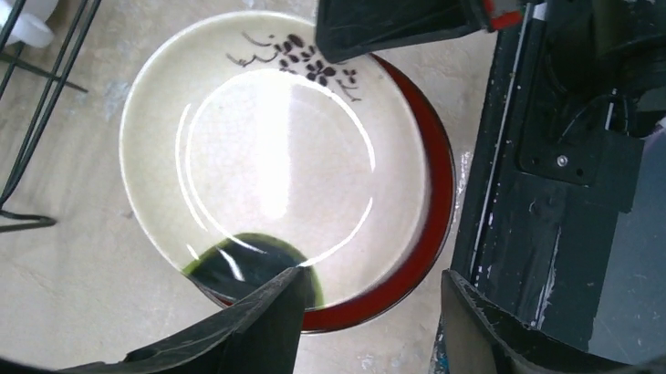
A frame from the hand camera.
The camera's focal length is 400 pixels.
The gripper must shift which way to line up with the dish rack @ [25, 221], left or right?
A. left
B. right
A
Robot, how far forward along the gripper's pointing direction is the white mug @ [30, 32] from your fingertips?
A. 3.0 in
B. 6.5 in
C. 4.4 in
B
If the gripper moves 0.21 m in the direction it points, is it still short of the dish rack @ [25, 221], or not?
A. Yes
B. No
B
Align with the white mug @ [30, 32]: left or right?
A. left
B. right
A
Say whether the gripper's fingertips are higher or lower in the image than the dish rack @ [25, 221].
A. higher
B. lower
B
